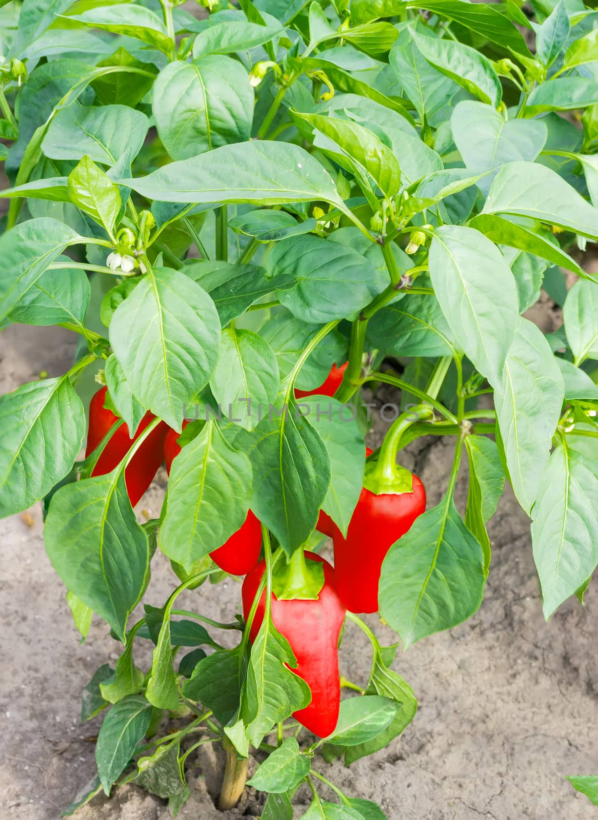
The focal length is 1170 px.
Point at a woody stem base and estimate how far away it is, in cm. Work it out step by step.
Position in the image: (232, 778)
Edge pixels: (230, 807), (231, 743)
Size in pixels = √((231 - 230)² + (807 - 743)²) = 64 px
Real size ≈ 4.6 cm
Depth = focal length · real size / size in pixels = 1170 · 4.6 / 64 = 84.1 cm
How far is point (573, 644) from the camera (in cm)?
101.8
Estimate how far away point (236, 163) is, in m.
0.563
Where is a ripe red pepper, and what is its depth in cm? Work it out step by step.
Position in the image: (307, 642)
Edge pixels: (263, 561), (334, 729)
Size in pixels = √((334 - 263)² + (729 - 561)²) = 182 px
Real size ≈ 11.2 cm
Depth = focal length · real size / size in pixels = 1170 · 11.2 / 182 = 72.0 cm
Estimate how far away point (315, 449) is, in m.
0.620
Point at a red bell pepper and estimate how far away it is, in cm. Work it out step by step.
Position in the image: (378, 520)
Edge pixels: (349, 609), (422, 408)
Size in pixels = √((422 - 349)² + (609 - 408)²) = 214 px
Real size ≈ 13.0 cm
Depth = focal length · real size / size in pixels = 1170 · 13.0 / 214 = 71.1 cm
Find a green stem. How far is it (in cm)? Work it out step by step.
Position in the image: (90, 268)
Edge pixels: (48, 265), (139, 274)
Size in pixels = √((139 - 48)² + (274 - 265)²) = 91 px
Real size ≈ 4.7 cm
Depth = focal length · real size / size in pixels = 1170 · 4.7 / 91 = 60.4 cm
